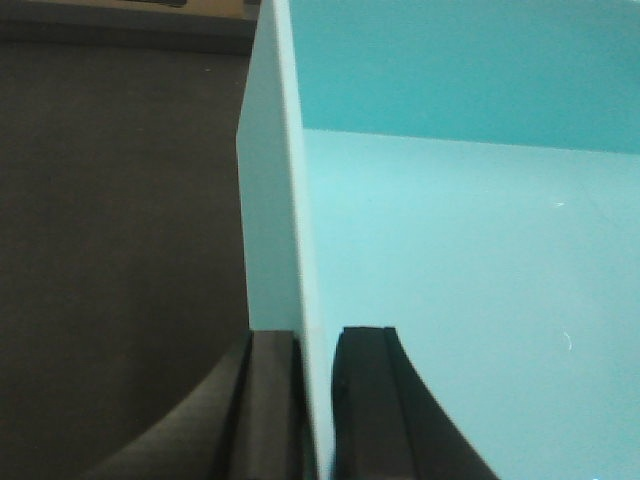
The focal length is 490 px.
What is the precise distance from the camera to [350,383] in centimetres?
9.0

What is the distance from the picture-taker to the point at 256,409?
0.298 feet

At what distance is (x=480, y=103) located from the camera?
0.835ft

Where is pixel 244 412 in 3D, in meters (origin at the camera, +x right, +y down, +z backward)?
(-0.012, 0.035, -0.089)

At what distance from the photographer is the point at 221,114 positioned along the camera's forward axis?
2.659ft

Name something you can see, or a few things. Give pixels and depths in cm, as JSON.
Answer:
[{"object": "light cyan rectangular plastic tub", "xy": [469, 250], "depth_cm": 24.1}]

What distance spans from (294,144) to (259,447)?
0.241ft

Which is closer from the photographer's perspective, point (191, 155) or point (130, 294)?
point (130, 294)

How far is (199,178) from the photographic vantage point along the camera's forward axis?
70.8 cm

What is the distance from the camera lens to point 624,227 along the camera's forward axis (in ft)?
0.91

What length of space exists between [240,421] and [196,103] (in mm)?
780

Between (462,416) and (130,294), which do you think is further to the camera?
(130,294)

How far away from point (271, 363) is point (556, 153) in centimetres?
24.7

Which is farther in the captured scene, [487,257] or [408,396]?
[487,257]

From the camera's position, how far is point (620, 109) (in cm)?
27.3

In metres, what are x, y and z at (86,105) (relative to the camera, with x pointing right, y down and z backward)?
(-0.340, -0.175, -0.761)

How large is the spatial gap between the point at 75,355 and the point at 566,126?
46.7 centimetres

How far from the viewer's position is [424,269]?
0.766 feet
